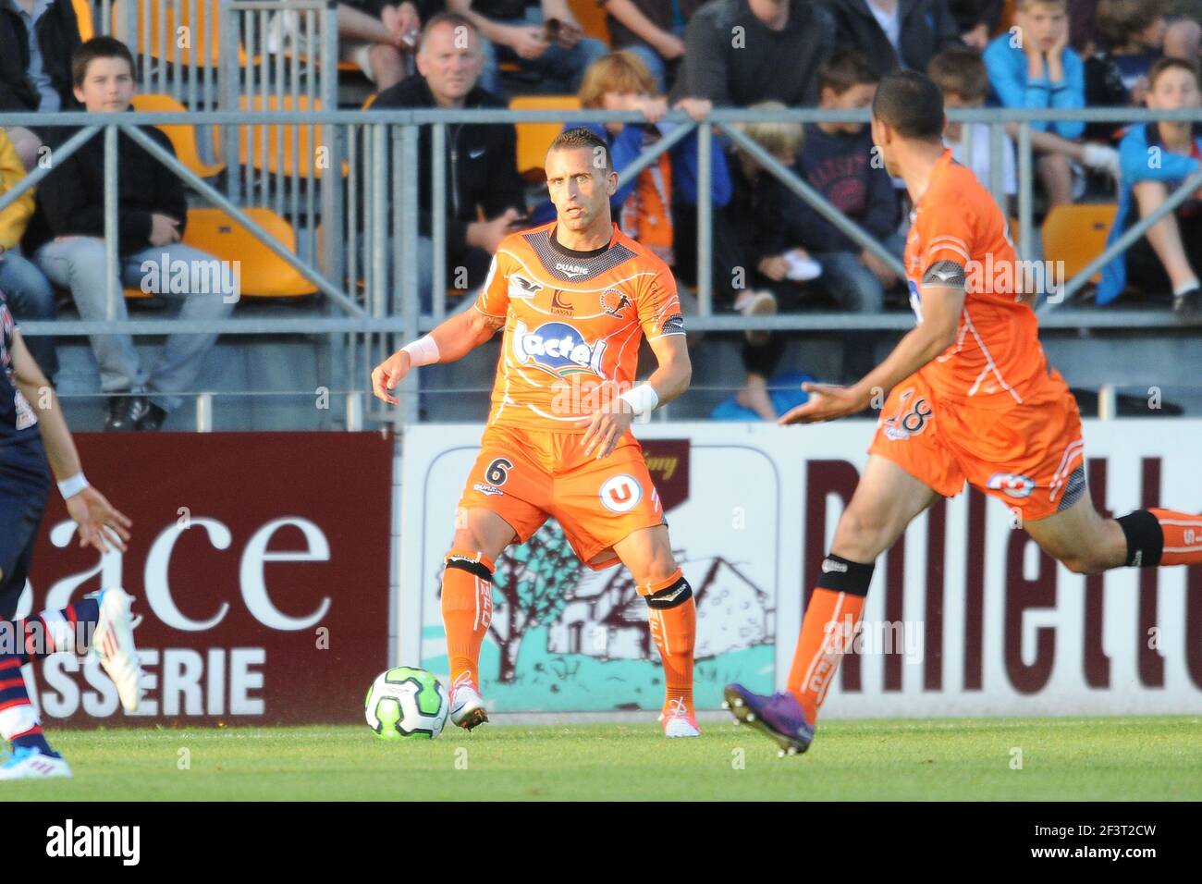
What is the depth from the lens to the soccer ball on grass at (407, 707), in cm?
751.6
